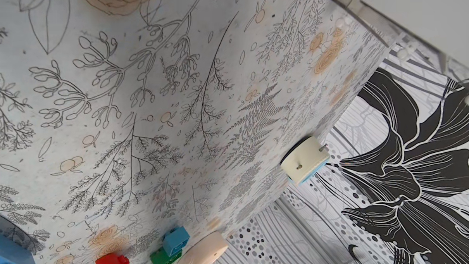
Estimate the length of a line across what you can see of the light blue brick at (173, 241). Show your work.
True size ≈ 4.0 cm
Edge pixels: (164, 249), (186, 231)
Size in the image = √((186 − 164)² + (249 − 231)²) = 28 px
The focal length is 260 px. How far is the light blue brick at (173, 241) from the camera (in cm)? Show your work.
Distance from the camera = focal length × true size ÷ size in the image = 260 × 4.0 ÷ 28 = 37.1 cm
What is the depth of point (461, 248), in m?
0.553
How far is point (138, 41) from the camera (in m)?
0.129
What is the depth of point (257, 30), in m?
0.182
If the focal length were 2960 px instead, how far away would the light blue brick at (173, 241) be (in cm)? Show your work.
Distance from the camera = focal length × true size ÷ size in the image = 2960 × 4.0 ÷ 28 = 422.9 cm
